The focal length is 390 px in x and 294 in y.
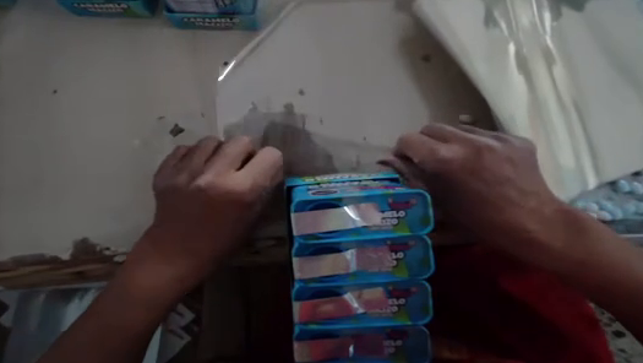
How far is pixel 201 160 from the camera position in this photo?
268mm

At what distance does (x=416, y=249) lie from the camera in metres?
0.251

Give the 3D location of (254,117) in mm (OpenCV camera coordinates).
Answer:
(-64, -80, 360)

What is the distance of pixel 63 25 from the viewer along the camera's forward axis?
0.363 meters

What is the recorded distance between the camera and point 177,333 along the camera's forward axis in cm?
69.0

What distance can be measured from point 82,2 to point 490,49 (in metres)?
0.398

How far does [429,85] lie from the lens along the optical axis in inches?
14.59

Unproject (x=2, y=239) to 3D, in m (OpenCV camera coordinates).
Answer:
(-0.297, 0.071, 0.359)

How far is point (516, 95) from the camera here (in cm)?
36.3

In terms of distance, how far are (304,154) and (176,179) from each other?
0.130 m

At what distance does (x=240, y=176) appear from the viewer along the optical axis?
0.857ft

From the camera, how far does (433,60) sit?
369 mm

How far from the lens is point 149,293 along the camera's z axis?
287 millimetres

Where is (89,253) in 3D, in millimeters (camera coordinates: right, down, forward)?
(-209, 84, 357)

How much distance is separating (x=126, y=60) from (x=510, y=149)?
14.28 inches
